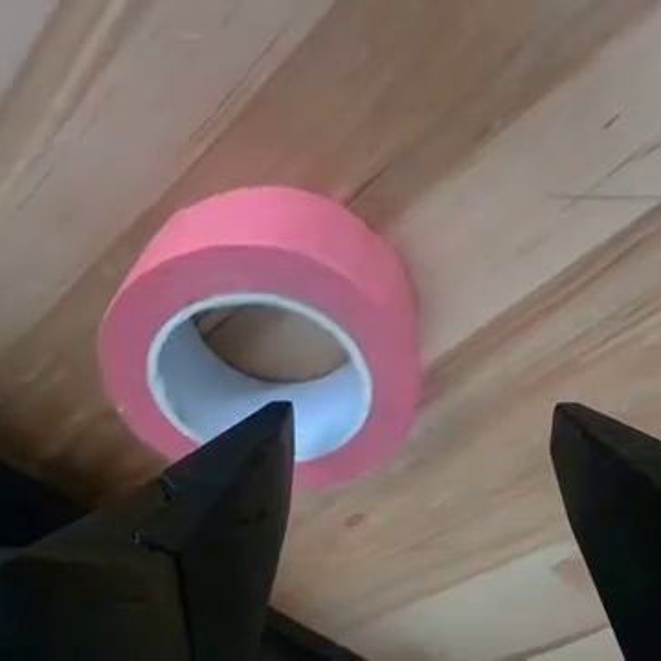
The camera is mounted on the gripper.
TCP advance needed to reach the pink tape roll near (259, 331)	32 mm
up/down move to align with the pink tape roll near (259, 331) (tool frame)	up by 10 mm
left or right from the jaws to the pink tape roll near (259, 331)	left
